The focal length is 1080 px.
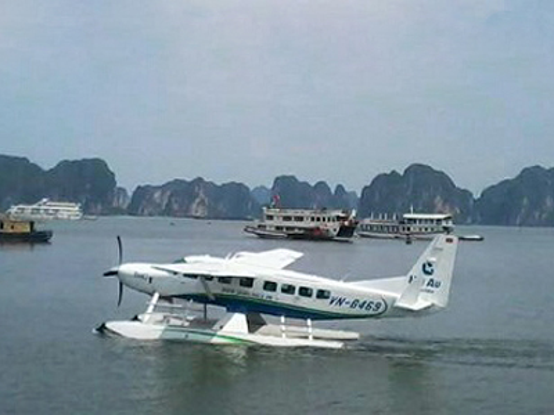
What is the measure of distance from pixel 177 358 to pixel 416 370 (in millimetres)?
6272

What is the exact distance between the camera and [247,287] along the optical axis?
3212cm

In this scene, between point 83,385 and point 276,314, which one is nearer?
point 83,385

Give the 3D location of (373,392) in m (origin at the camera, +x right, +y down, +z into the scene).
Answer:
(2.23, 4.28, 25.09)

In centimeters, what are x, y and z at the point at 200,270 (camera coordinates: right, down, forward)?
(-224, 184, 3149)

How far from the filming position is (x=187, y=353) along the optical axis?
97.2 feet

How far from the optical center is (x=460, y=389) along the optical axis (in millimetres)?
25765

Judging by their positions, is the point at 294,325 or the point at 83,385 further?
the point at 294,325

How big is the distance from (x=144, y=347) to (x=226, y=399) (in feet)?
22.0

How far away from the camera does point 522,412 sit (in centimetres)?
2354

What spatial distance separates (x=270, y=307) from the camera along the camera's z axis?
106 ft

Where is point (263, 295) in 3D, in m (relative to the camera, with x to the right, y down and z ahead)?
(-0.39, 2.61, 32.09)

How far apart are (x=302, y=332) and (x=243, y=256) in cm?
333

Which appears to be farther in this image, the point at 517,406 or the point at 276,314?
the point at 276,314

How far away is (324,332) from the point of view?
33.5 m

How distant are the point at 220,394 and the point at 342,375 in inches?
151

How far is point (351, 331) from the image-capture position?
35.0 m

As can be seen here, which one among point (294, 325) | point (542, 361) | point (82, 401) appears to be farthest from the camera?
point (294, 325)

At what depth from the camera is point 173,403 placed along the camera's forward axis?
23384 millimetres

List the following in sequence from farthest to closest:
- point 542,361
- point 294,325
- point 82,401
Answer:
point 294,325 > point 542,361 > point 82,401

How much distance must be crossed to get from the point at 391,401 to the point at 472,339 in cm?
1082

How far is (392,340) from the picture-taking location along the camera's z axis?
108 ft

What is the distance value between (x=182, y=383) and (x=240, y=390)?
4.91 feet
